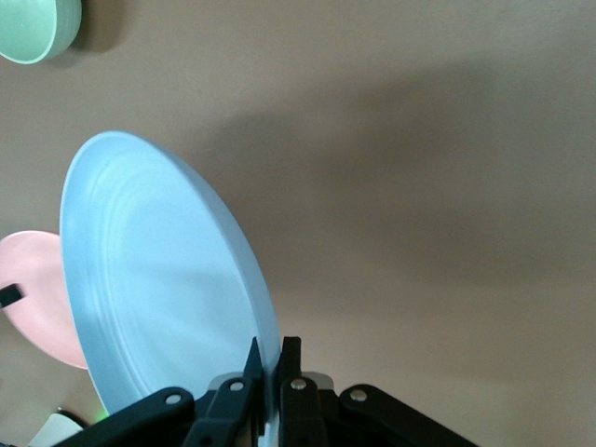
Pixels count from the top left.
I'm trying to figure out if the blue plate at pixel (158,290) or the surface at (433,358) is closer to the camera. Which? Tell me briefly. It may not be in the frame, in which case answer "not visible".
That's the blue plate at pixel (158,290).

